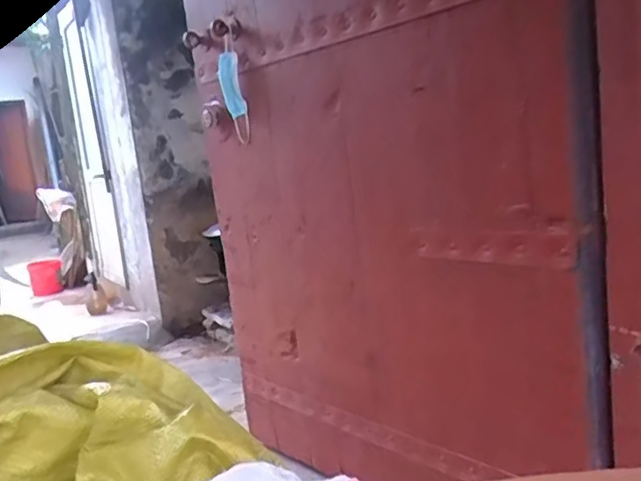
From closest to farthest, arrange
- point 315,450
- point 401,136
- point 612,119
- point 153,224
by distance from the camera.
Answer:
point 612,119
point 401,136
point 315,450
point 153,224

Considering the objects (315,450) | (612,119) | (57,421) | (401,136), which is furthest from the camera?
(315,450)

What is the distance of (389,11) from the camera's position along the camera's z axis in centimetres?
104.2

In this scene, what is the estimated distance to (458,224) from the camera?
42.60 inches

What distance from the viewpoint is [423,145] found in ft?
3.599

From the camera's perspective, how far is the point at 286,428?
171.1cm

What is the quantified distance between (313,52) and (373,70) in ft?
0.564

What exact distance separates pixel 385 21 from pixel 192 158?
1734mm

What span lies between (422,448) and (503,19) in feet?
2.793

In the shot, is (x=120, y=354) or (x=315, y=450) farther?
(x=315, y=450)

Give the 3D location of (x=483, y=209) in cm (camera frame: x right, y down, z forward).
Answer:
(28.6, -5.5, 103.5)

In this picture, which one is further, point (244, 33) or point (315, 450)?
point (315, 450)

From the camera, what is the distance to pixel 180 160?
264.4 cm

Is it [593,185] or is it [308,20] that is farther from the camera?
[308,20]

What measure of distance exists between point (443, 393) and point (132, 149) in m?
1.994

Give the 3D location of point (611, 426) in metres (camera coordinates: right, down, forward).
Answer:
(0.469, 0.300, 0.954)

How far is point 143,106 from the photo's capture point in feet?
8.521

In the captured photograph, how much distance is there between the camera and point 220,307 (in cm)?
276.9

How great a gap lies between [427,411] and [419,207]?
41.8 cm

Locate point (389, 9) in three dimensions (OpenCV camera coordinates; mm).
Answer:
(122, -407, 1041)

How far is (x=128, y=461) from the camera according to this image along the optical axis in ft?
1.539

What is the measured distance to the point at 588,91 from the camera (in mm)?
792

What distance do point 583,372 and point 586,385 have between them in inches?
0.98
